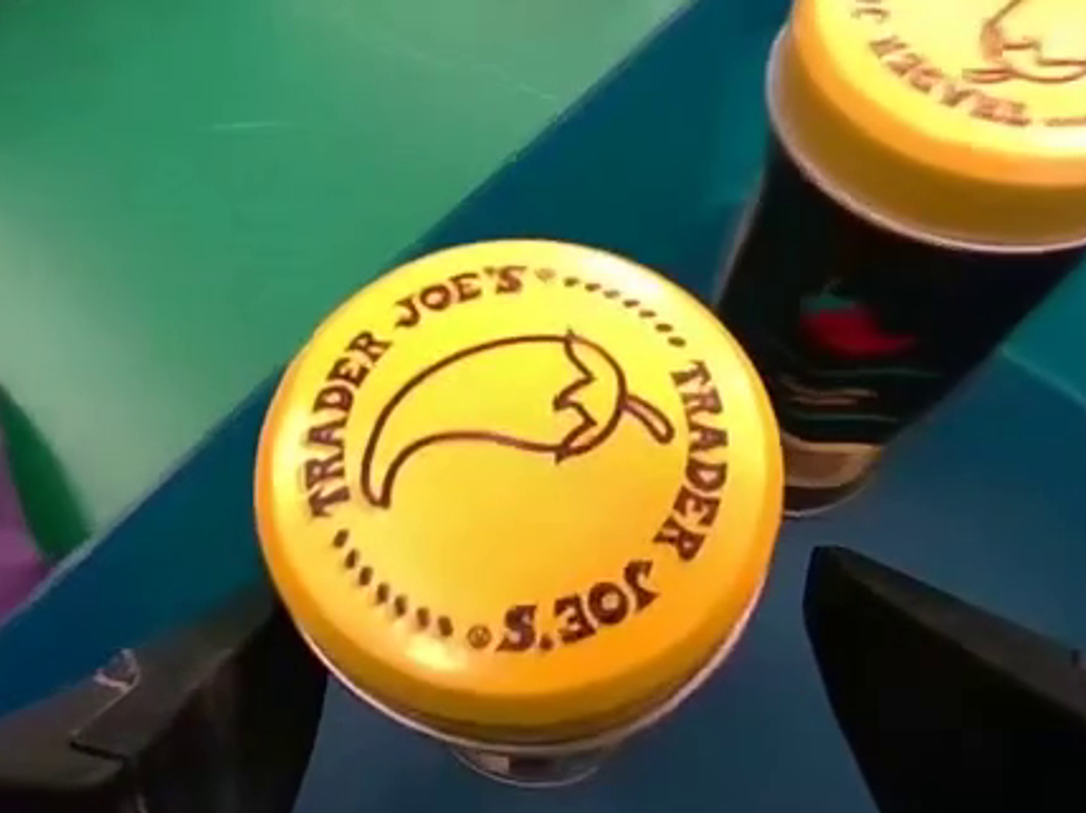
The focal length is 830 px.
the yellow-lidded jar located at (520, 454) aperture needed:
4.8 cm
